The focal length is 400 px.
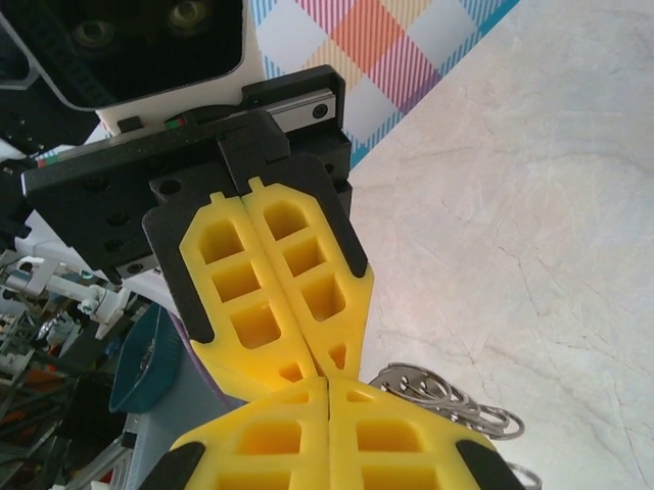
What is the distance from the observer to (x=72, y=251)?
395 mm

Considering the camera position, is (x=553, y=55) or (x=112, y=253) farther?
(x=553, y=55)

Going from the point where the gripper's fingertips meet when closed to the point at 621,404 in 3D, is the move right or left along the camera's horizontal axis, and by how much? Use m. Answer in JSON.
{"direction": "right", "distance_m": 0.190}

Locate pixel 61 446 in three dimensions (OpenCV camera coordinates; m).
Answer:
(-1.577, 1.214, 2.408)

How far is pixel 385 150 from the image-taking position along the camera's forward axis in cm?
63.9

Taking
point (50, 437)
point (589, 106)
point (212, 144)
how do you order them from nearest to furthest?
point (212, 144) → point (589, 106) → point (50, 437)

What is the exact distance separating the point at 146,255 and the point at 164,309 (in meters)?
0.771

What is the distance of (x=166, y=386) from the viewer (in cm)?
75.9

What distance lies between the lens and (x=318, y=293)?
10.9 cm

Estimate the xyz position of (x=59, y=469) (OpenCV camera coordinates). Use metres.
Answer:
(-1.552, 1.319, 2.353)

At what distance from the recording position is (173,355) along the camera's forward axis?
788 millimetres

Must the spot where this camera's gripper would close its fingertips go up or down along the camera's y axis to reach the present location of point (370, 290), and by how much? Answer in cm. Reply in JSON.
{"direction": "up", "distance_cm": 2.3}

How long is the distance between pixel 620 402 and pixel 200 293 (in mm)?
285

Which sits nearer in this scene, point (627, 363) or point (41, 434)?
point (627, 363)

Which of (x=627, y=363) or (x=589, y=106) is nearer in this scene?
(x=627, y=363)

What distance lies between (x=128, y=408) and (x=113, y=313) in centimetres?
59.5

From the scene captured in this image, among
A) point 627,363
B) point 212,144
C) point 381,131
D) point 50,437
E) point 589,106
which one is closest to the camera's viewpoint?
point 212,144

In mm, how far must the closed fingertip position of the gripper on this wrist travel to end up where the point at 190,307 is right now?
40

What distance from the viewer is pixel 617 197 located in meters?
0.324

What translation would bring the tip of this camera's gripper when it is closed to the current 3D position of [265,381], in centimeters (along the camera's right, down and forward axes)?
(-1.5, -0.2, 0.5)

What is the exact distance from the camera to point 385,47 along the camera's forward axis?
2.109ft

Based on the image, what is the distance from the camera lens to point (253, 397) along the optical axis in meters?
0.100

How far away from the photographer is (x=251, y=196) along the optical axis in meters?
0.111

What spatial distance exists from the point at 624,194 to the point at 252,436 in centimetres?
36.6

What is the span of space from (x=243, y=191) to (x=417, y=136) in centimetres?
52.9

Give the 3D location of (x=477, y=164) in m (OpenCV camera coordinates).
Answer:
(0.181, -0.095, 0.466)

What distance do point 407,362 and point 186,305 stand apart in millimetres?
335
